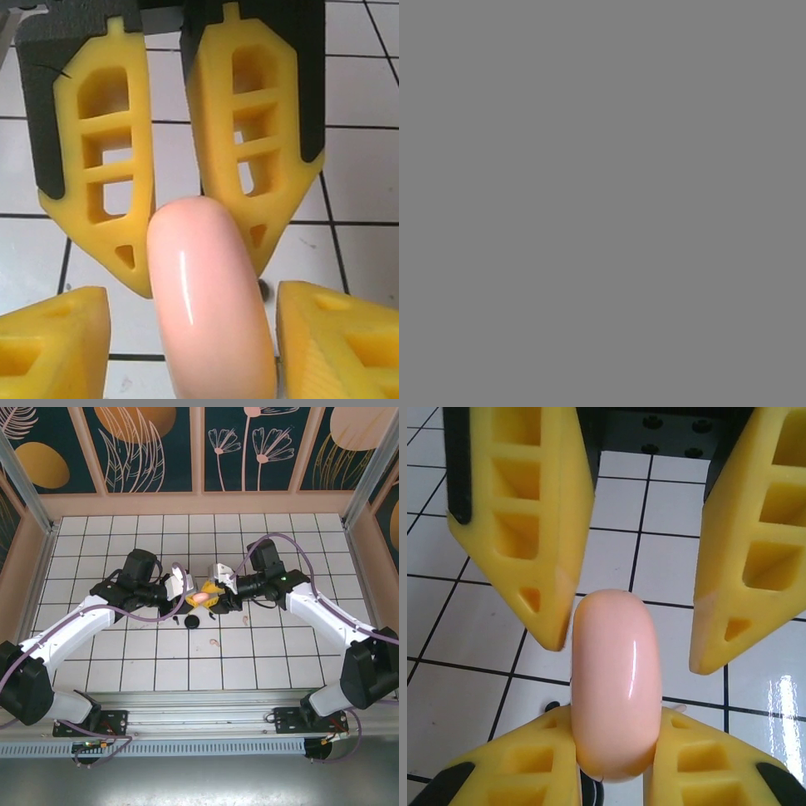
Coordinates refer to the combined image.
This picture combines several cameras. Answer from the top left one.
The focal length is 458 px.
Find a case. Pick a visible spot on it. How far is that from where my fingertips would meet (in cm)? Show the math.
Where the fingertips would meet: pixel (191, 308), depth ≈ 9.3 cm
Case: pixel (211, 321), depth ≈ 7.9 cm
Ahead = object depth − fingertip depth = 7.9 − 9.3 = -1.4 cm
Right of the fingertips ≈ 0.3 cm
Down from the fingertips ≈ -0.3 cm
Distance = √(ahead² + right² + down²) = √((-1.4)² + 0.3² + (-0.3)²) = 1.5 cm
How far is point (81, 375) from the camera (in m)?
0.072
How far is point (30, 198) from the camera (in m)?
0.360
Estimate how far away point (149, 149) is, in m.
0.100
